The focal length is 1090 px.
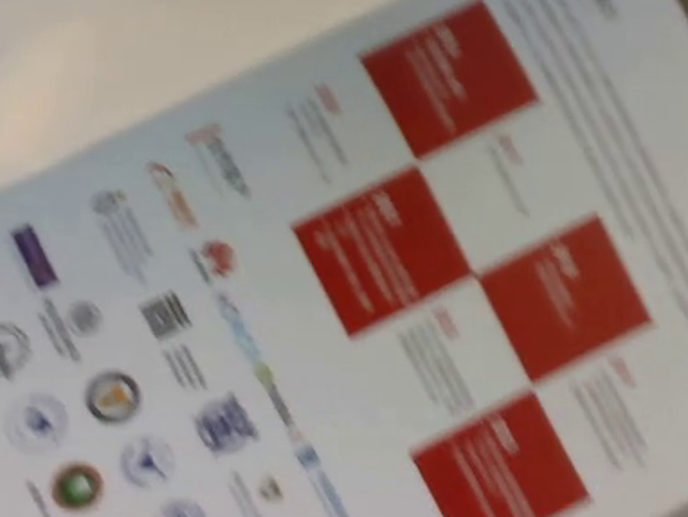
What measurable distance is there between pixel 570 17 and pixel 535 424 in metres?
0.14

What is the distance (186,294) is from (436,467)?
0.10 meters

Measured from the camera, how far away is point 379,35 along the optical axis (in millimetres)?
385

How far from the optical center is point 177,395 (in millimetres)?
368

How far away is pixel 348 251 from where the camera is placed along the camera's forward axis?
0.38 m

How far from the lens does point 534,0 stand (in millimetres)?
389

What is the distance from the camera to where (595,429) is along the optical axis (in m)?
0.38

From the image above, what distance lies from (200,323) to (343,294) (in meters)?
0.05

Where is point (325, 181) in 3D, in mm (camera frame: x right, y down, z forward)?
(-7, -27, 377)

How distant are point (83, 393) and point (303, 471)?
0.08m

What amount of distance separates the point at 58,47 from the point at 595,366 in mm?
216

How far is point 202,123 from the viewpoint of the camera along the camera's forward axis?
37.9 centimetres

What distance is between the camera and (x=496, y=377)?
14.83 inches

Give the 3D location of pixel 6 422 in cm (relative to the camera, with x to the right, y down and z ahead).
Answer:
(-11.2, 5.4, 36.6)

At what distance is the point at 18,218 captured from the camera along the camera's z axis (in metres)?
0.37

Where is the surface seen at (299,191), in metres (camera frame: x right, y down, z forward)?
(-0.015, -0.023, 0.376)

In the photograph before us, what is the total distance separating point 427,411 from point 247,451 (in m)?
0.06

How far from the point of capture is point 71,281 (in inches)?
14.58
